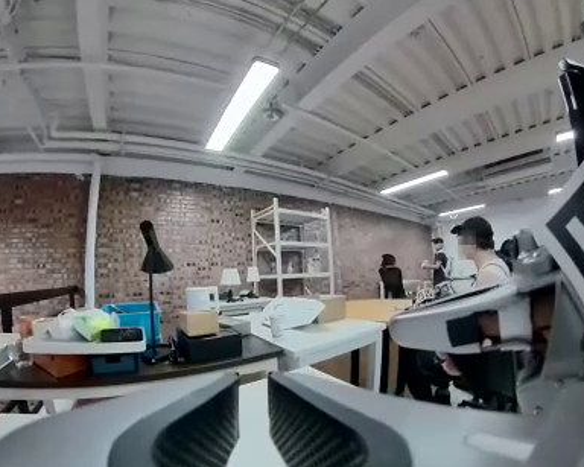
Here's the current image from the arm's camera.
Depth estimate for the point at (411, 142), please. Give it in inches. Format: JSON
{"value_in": 117}

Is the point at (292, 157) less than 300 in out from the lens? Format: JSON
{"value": true}

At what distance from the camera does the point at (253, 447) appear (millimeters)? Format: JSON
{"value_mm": 269}

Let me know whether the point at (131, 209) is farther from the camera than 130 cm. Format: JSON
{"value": true}

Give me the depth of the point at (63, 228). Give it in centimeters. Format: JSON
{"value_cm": 177}

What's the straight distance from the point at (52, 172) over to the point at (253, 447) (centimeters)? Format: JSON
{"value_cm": 324}

